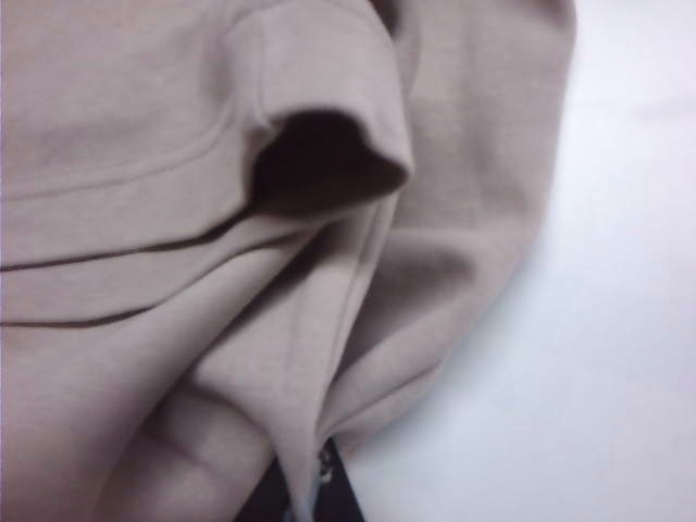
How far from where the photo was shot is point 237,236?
105mm

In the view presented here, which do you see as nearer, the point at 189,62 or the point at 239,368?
the point at 239,368

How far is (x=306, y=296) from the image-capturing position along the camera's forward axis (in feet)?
0.324

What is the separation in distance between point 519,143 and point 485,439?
67mm

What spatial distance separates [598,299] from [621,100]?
46mm

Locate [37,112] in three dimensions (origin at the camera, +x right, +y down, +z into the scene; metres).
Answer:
(-0.090, -0.042, 0.141)

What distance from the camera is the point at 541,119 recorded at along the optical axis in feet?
0.374

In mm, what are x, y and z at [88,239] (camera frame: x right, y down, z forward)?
(-70, -5, 130)

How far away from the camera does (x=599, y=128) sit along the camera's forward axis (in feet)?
0.372

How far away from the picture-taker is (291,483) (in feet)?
0.273

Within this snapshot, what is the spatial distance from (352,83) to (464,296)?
0.057 metres

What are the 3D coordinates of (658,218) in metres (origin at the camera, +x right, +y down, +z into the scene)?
(0.066, -0.009, 0.107)

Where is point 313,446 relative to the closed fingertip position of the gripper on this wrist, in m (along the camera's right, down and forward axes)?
(0.001, -0.003, -0.005)

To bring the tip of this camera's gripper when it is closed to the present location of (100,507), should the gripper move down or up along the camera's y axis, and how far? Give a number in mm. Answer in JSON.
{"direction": "down", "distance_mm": 19}

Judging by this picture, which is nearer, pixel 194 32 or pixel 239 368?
pixel 239 368

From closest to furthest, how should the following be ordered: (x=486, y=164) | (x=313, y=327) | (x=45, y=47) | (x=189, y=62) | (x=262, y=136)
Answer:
(x=262, y=136), (x=313, y=327), (x=486, y=164), (x=189, y=62), (x=45, y=47)

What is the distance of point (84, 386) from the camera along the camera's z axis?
9.8 centimetres

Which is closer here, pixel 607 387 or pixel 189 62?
pixel 607 387

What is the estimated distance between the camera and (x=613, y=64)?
11.5 centimetres

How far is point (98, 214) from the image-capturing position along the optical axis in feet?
0.431

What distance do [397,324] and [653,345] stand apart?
53 millimetres

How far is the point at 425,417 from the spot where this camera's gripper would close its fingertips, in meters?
0.031

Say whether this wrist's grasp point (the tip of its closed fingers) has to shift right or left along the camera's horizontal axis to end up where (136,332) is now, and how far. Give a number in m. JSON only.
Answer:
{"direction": "left", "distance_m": 0.036}

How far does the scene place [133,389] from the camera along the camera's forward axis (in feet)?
0.325

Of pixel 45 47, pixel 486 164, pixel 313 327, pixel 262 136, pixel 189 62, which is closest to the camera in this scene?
pixel 262 136

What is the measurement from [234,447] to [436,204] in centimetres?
7.1

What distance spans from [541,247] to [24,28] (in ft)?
0.593
